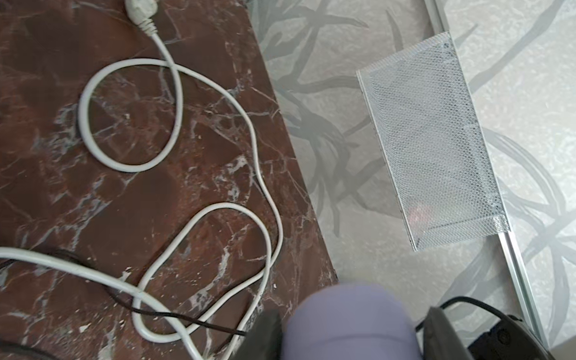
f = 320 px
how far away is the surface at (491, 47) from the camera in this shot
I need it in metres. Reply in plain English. The depth of the surface at (491, 47) is 0.544 m.
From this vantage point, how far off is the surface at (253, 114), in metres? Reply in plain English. The surface at (253, 114) appears at a camera distance of 0.624 m.
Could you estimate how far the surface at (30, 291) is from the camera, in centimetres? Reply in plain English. From where the picture was taken, the surface at (30, 291) is about 31.7 cm away.
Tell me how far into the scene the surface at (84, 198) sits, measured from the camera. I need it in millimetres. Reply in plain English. Seen from the camera, the surface at (84, 198) lies at a depth of 362 mm.
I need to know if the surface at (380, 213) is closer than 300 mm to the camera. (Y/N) N
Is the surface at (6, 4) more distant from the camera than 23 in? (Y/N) N
